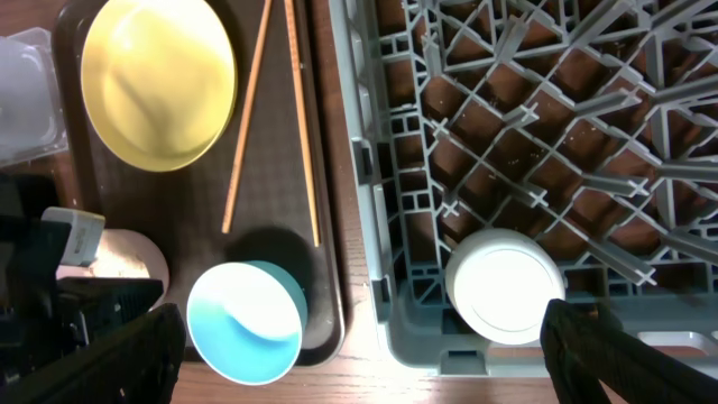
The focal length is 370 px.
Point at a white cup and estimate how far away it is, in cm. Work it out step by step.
Position in the image: (506, 285)
Edges: (473, 329), (532, 240)
Apparent span = √((532 - 473)² + (329 - 240)²) = 107 px
True span ≈ 5.9 cm
Depth = focal length × true span / apparent span = 370 × 5.9 / 107 = 20.4 cm
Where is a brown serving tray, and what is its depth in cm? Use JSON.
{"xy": [325, 326], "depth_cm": 36.5}
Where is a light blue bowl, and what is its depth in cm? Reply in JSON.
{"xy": [244, 326], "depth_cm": 38.3}
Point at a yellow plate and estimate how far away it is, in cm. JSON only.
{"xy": [157, 77], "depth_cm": 37.9}
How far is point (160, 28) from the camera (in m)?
0.369
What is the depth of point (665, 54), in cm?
26.3
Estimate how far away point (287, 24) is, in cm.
33.7
